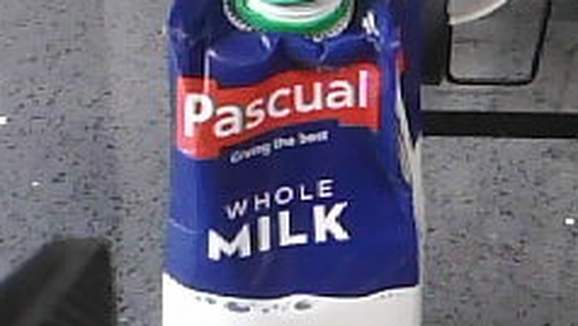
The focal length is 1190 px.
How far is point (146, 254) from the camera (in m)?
0.468
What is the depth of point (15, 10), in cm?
61.0
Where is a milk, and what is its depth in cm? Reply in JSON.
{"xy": [297, 268], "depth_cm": 30.4}
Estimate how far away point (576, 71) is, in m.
0.592
